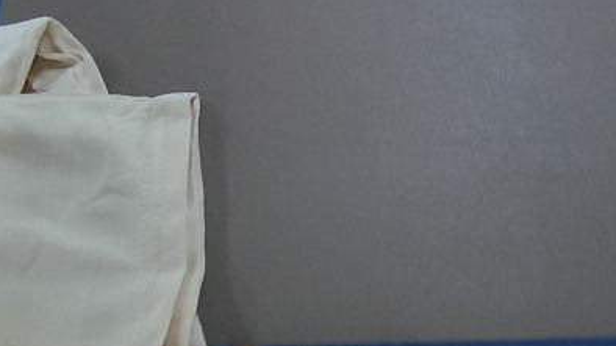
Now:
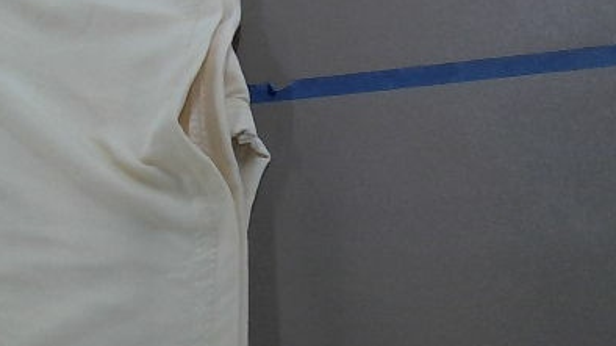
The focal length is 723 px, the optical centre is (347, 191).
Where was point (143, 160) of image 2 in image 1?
out of view
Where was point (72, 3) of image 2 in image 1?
[14, 229]
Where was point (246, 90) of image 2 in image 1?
out of view
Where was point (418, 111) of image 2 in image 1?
out of view
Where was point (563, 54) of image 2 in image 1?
[540, 344]
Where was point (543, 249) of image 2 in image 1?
out of view
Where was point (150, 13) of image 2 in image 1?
[104, 253]
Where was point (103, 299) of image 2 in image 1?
out of view
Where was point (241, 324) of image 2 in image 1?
out of view
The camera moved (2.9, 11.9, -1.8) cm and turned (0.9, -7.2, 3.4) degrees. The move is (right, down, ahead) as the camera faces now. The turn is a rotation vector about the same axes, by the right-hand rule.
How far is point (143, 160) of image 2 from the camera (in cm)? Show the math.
In image 1: out of view, so can't triangulate
Depth by eye ≈ 30.1 cm
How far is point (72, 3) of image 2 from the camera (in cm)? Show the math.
In image 1: (14, 229)
Lens distortion: small
Without the rotation = (14, 229) rotated by (-0.9, 7.2, -3.4) degrees = (121, 255)
Shift in y = 255 - 3 = 252 px
Pixels from centre = 255 - 191 = 64 px
Depth = (focal length * move down - pixels from centre * move ahead) / shift = (723 * 11.9 - 64 * (-1.8)) / 252 = (8603.7 - (-115.2)) / 252 = 8718.9 / 252 = 34.6 cm
